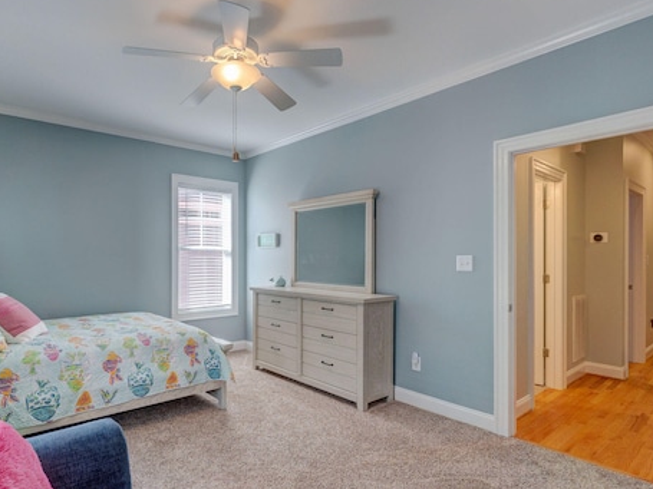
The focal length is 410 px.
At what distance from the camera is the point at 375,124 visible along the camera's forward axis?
3875 millimetres

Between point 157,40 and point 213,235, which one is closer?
point 157,40

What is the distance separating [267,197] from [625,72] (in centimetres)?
345

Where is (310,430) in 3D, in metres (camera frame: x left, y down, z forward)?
(0.12, 1.32, 2.89)

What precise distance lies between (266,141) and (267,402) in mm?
2944

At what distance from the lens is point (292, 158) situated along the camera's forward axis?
4.73m

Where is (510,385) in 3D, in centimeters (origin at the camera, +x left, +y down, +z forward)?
(-124, 97, 296)

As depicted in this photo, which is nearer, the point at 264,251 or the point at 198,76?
the point at 198,76

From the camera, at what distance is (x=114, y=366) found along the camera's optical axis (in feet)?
8.80

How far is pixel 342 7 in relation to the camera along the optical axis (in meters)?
2.36

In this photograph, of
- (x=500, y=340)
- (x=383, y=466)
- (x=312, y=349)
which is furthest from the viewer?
(x=312, y=349)

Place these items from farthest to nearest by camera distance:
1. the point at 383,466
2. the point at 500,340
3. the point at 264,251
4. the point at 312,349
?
the point at 264,251 > the point at 312,349 > the point at 500,340 > the point at 383,466

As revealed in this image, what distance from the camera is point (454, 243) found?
329 centimetres

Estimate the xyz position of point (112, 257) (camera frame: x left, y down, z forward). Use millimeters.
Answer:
(2274, 136, 4166)

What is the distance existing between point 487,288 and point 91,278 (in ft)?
12.0

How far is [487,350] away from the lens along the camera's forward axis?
307cm

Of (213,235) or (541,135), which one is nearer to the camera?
(541,135)

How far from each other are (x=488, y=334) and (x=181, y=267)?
3.35 m

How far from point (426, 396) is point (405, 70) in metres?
2.52

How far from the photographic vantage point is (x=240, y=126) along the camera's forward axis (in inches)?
169

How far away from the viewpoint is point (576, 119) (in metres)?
2.74

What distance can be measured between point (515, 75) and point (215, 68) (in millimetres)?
2015

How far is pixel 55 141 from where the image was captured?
3.81m
